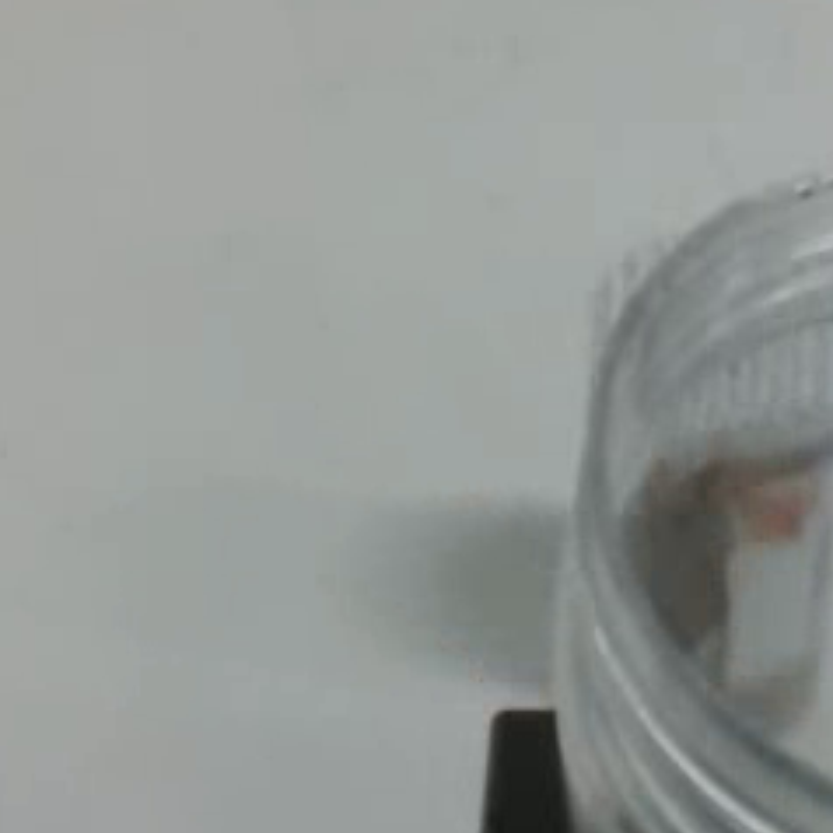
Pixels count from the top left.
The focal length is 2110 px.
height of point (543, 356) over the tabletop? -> 0.0 cm
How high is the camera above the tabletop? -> 43.4 cm
